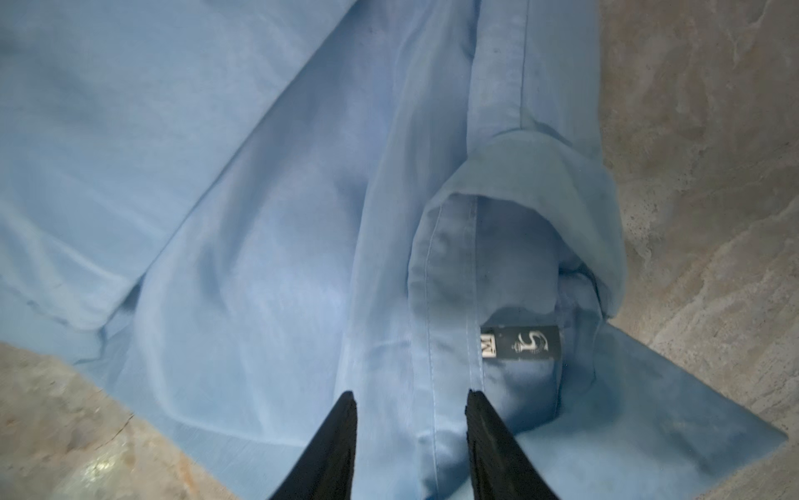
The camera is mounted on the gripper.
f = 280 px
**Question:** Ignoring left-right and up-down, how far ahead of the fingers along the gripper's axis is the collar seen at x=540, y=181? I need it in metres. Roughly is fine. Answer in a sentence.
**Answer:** In the gripper's forward direction, the gap from the tips to the collar seen at x=540, y=181 measures 0.05 m.

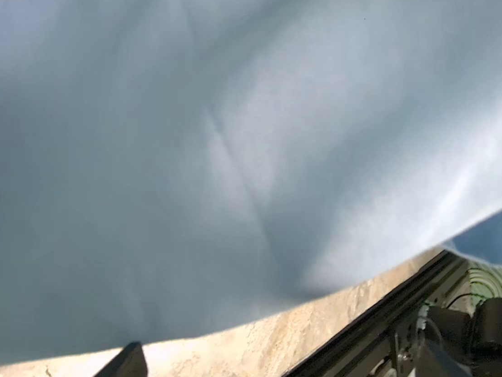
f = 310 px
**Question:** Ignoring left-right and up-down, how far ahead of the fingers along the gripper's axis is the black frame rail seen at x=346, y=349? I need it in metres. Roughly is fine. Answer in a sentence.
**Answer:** In the gripper's forward direction, the gap from the tips to the black frame rail seen at x=346, y=349 measures 0.16 m.

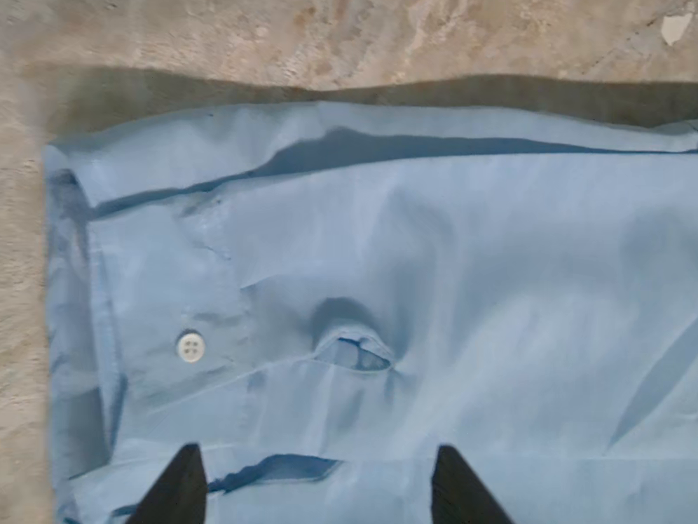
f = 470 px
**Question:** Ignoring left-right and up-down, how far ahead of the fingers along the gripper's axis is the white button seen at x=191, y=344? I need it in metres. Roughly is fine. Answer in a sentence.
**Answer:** In the gripper's forward direction, the gap from the tips to the white button seen at x=191, y=344 measures 0.11 m.

